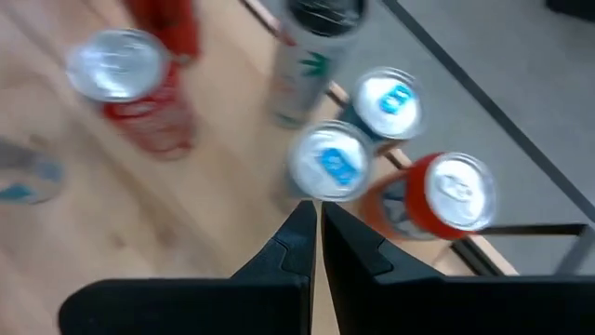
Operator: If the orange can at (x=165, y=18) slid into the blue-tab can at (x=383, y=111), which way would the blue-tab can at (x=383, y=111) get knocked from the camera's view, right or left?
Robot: right
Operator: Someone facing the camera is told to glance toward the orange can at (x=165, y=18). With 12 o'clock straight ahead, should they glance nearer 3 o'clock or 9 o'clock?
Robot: 3 o'clock
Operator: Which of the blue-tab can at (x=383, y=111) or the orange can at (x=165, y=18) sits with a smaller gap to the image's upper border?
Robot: the orange can
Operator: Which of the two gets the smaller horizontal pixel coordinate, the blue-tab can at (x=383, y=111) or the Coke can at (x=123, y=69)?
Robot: the Coke can
